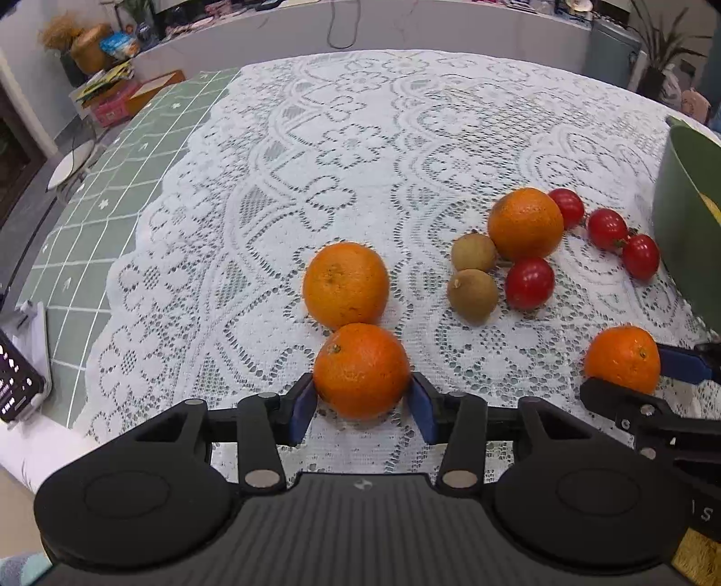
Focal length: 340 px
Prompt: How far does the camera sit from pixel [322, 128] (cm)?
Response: I'd estimate 28.8 cm.

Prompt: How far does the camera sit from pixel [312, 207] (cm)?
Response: I'd estimate 23.5 cm.

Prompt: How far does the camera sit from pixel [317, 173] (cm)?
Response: I'd estimate 25.4 cm.

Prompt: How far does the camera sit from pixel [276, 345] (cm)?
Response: I'd estimate 18.6 cm.

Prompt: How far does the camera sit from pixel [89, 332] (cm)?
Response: I'd estimate 20.3 cm.

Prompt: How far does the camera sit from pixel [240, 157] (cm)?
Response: I'd estimate 27.7 cm.

